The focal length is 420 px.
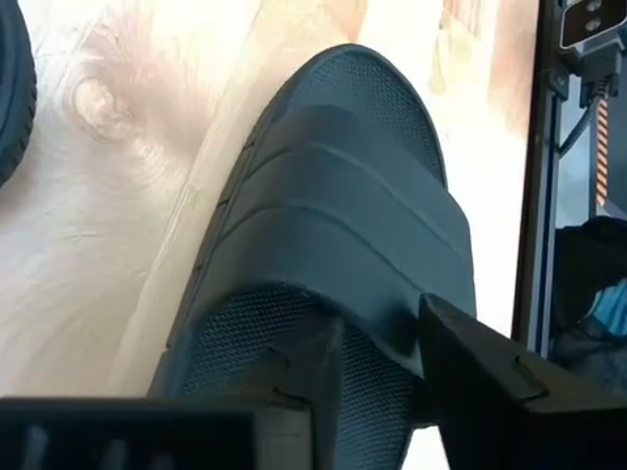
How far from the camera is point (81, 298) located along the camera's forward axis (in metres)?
0.120

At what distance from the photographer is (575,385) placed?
58mm

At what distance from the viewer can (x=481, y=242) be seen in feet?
0.742

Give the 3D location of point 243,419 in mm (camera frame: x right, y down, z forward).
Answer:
(-6, 17, 38)

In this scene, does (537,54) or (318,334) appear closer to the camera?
(318,334)

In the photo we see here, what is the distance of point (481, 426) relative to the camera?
0.210 feet

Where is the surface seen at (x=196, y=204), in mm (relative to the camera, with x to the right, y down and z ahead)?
(-39, -10, 144)

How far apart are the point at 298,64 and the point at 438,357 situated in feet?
0.461

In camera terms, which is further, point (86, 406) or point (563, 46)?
point (563, 46)

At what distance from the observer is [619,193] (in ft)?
5.669

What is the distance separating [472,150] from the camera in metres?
0.238

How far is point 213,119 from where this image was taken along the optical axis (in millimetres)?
153

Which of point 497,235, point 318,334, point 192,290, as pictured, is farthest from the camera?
point 497,235

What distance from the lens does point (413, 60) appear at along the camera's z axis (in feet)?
0.735

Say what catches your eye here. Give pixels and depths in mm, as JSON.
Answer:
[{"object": "strap", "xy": [354, 223], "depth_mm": 106}]

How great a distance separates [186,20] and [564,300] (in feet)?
2.042

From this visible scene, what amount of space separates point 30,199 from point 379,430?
0.393ft

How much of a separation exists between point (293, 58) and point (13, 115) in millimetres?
110
